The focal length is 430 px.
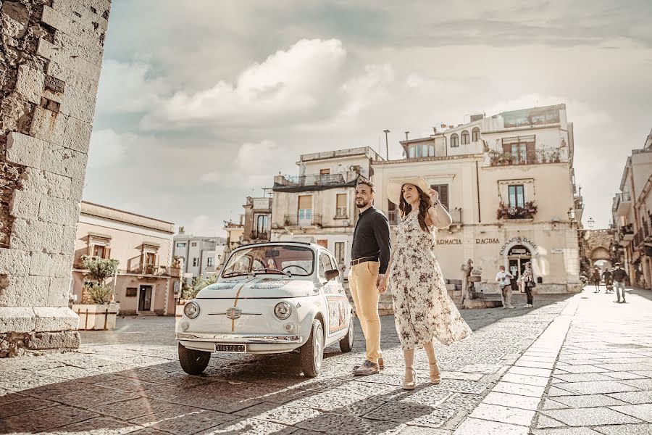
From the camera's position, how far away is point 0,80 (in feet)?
16.9

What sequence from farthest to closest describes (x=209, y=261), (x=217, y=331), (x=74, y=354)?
(x=209, y=261), (x=74, y=354), (x=217, y=331)

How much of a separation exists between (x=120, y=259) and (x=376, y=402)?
98.6 ft

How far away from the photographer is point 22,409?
9.30 feet

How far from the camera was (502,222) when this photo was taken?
26938 mm

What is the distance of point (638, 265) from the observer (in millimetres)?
38344

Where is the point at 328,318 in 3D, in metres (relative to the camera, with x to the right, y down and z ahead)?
(0.03, 1.10, 4.65)

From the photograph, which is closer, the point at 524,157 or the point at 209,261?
the point at 524,157

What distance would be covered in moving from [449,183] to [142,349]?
25794mm

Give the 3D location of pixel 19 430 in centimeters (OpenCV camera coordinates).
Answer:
(-175, 122, 245)

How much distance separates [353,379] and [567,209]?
2628cm

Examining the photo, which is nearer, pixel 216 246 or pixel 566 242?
pixel 566 242

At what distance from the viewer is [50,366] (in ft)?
14.2

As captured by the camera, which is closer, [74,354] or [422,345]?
[422,345]

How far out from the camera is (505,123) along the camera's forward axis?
30.8m

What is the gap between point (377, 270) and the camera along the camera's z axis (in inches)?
171

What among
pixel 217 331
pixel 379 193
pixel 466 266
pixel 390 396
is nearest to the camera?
pixel 390 396

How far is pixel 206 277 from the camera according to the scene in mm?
54375

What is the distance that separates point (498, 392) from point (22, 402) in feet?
11.2

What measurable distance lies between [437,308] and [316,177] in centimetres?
3071

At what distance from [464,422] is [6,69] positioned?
6186 mm

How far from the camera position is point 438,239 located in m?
28.6

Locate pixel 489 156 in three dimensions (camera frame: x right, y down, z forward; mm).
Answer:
(10913, -4089, 28562)
